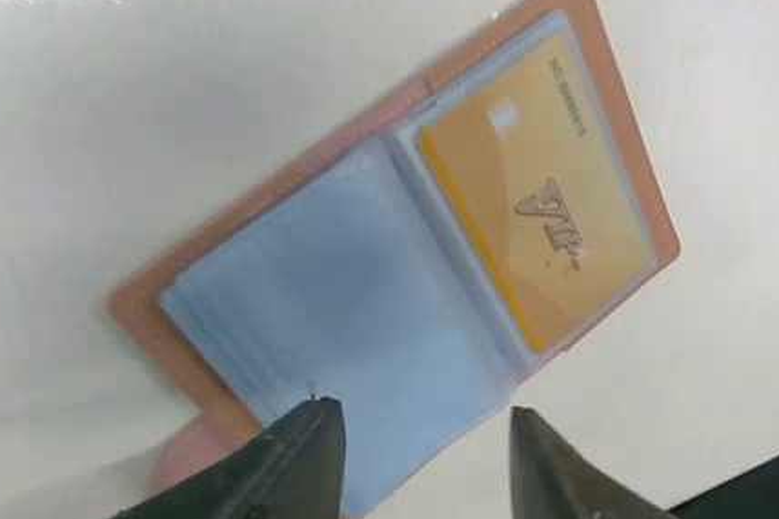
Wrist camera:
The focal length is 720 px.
- Compared with the tan credit card located at (528, 170), is the card holder located at (450, 239) the object that calls for a narrower grip from the robot hand?
= no
- Which would take more copies to span the length of a table: the card holder located at (450, 239) or the tan credit card located at (528, 170)?
= the tan credit card
- For a grab at the centre of this view, which way would the grab be too far relative to the tan credit card located at (528, 170), left or right?
= left
- Starting from the middle of the photo, should the arm slide left or right to avoid the tan credit card located at (528, 170)?
= left
